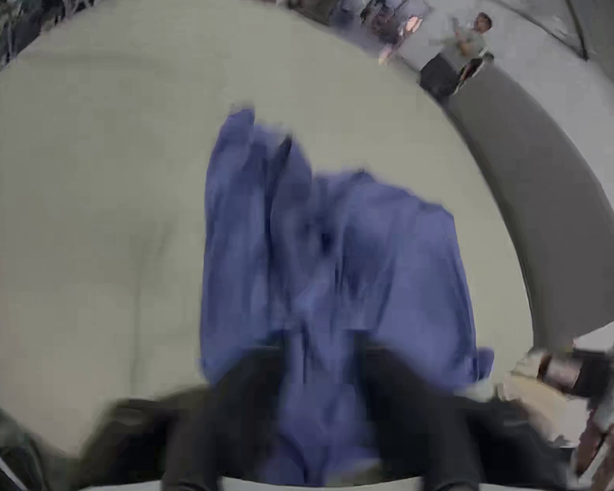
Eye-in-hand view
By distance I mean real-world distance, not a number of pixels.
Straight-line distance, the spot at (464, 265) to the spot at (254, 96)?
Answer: 52.4 centimeters
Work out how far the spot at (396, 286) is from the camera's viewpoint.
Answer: 28.0 centimeters
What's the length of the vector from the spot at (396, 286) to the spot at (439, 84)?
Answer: 575.5 centimeters
